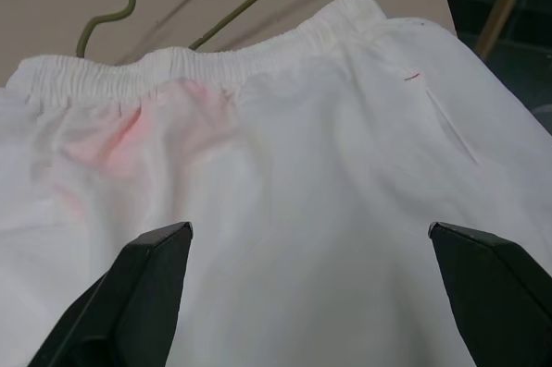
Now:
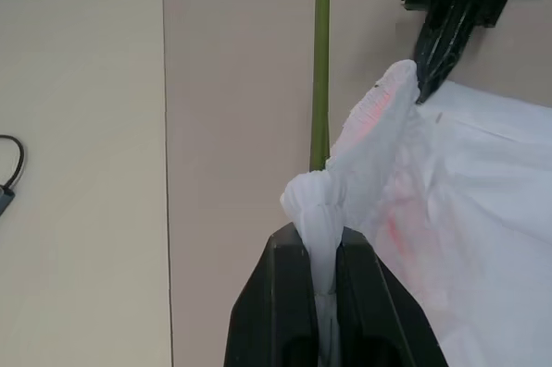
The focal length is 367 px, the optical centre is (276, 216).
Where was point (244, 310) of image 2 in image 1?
on the gripper
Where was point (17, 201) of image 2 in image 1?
out of view
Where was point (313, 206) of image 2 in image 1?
moved
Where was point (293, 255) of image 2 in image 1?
on the gripper
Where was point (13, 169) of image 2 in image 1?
out of view
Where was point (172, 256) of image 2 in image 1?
out of view
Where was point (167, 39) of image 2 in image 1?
out of view
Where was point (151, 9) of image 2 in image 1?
out of view
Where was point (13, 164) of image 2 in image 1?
out of view
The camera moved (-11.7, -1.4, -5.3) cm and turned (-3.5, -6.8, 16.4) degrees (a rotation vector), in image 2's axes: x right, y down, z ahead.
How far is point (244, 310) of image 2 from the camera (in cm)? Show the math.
Match in image 1: it moves with the camera, so can't triangulate
Depth by eye ≈ 6.6 cm
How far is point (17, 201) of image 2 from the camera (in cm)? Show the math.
Match in image 1: out of view, so can't triangulate
Depth by eye ≈ 39.0 cm
